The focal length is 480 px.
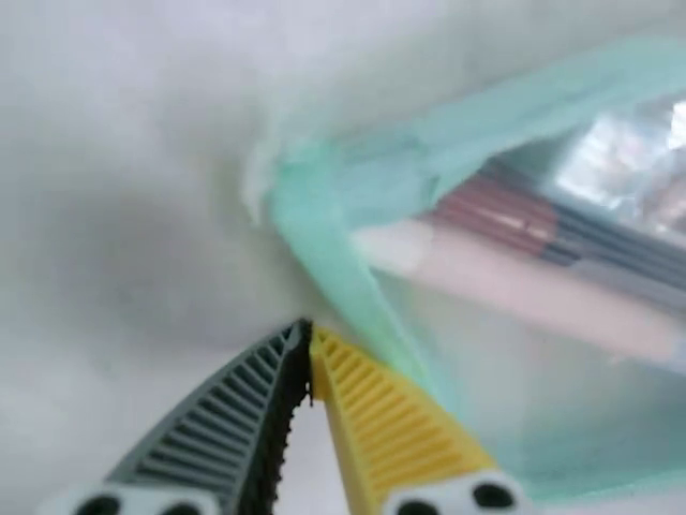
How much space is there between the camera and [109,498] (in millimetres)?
73

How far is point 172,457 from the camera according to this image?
8.7 centimetres

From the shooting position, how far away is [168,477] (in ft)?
0.270

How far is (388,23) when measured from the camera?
121 millimetres

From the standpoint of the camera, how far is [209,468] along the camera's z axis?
0.278ft
